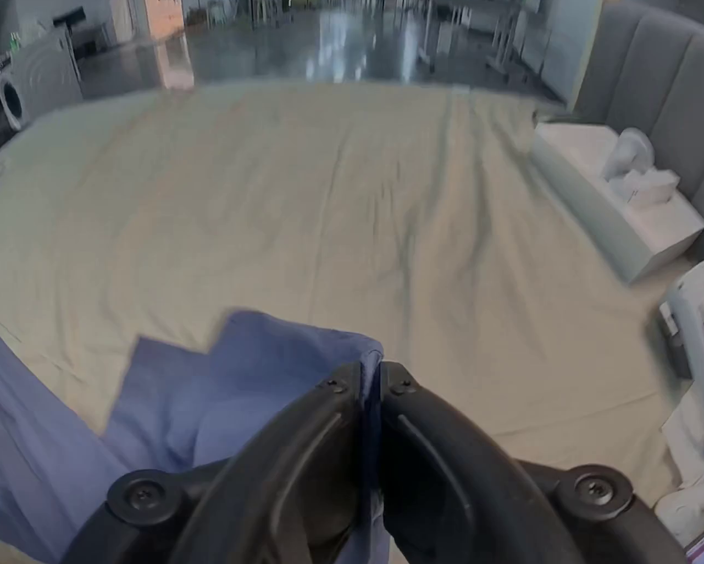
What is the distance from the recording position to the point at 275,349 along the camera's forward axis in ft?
0.85

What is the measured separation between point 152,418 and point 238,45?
444.3cm

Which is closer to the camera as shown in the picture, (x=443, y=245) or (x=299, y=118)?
(x=443, y=245)

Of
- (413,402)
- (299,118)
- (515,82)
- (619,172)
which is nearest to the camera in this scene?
(413,402)

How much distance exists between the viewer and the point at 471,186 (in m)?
0.40

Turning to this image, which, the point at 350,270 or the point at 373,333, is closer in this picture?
the point at 373,333

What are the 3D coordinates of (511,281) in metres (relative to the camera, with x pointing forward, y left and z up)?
(0.307, -0.170, -0.003)

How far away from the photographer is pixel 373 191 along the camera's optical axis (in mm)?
394

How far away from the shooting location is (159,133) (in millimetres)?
506

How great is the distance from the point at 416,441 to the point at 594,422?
0.26m

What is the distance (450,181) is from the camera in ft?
1.34

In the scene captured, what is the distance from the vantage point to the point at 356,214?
0.37 meters

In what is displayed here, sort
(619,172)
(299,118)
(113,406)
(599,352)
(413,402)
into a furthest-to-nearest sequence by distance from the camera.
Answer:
(299,118)
(619,172)
(599,352)
(113,406)
(413,402)

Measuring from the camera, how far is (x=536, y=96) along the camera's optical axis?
2.10 metres

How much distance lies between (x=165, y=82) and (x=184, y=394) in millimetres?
3492

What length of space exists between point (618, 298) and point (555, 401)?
172 mm

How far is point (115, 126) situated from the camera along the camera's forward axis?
0.55m

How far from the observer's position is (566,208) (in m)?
0.37

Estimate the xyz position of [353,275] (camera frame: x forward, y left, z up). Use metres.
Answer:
(0.315, -0.001, 0.006)

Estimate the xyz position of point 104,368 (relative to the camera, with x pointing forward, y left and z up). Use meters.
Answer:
(0.239, 0.240, -0.094)

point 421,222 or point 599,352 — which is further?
point 421,222

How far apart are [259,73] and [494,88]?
6.902 feet

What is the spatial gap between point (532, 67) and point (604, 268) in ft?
12.13
